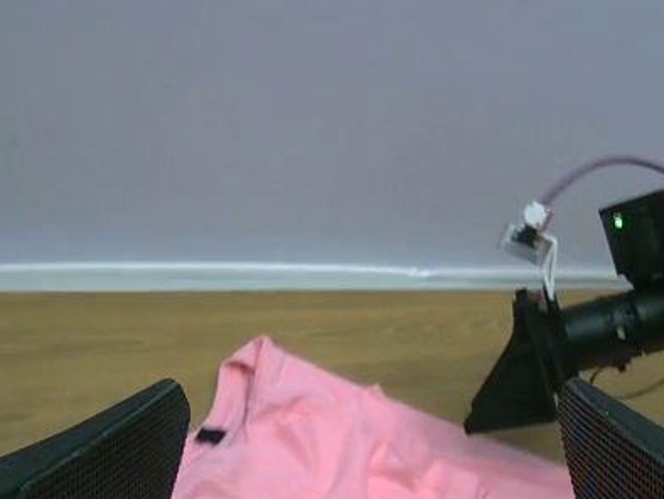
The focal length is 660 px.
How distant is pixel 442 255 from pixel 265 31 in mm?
342

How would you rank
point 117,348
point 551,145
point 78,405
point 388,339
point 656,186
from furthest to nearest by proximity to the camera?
point 656,186, point 551,145, point 388,339, point 117,348, point 78,405

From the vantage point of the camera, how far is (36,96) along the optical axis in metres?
0.582

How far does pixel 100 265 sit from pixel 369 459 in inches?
13.51

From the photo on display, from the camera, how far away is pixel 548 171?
2.468ft

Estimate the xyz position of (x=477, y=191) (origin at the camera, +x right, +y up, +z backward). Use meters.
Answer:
(0.167, 0.066, -0.749)

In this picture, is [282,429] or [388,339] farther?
[388,339]

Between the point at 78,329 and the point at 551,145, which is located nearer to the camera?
the point at 78,329

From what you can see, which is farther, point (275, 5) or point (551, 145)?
point (551, 145)

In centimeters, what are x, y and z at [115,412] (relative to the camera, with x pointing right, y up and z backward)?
(-4.0, -3.0, -12.3)

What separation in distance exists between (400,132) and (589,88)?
21.1cm

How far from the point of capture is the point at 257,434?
21.58 inches

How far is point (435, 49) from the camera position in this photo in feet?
2.071

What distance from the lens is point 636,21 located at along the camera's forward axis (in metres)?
0.657

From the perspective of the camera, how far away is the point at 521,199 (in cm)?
77.2

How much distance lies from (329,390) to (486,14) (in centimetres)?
37.7

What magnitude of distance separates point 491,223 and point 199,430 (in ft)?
1.396

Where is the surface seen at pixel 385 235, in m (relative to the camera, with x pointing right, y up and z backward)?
(0.062, 0.016, -0.759)

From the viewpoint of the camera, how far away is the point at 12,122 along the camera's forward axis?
23.27 inches

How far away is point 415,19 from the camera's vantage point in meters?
0.609

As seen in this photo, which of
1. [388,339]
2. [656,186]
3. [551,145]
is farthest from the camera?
[656,186]

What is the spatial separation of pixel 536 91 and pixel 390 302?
0.271 m

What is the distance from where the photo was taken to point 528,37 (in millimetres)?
643
